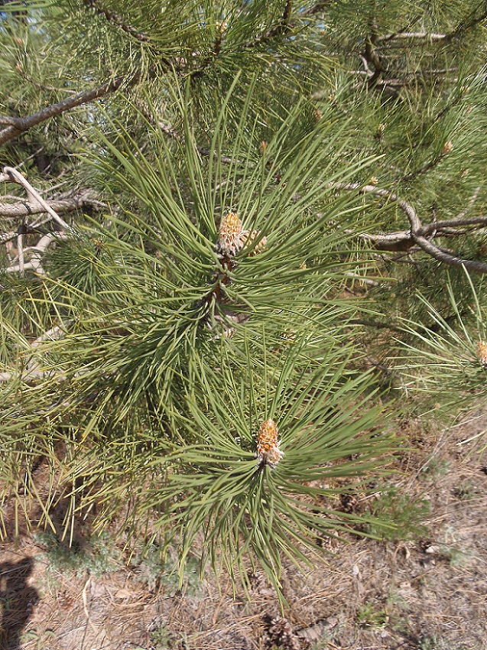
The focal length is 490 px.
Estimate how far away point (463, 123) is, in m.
0.566
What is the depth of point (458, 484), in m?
0.835
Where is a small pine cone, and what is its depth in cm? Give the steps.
Pixel: (268, 445)
Opposite edges: (267, 420), (269, 466)
Size in the image = sqrt((269 - 267)^2 + (466 - 420)^2) = 46 px
Actual size ≈ 3.0 cm
Depth = focal length * actual size / size in the image = 490 * 3.0 / 46 = 32.0 cm
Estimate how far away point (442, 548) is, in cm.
75.4
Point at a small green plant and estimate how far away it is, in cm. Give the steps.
Pixel: (79, 554)
Opposite edges: (37, 543), (116, 560)
Size in the image = sqrt((116 - 37)^2 + (560 - 543)^2) = 81 px
Actual size ≈ 13.0 cm
Depth = focal length * actual size / size in the image = 490 * 13.0 / 81 = 78.6 cm
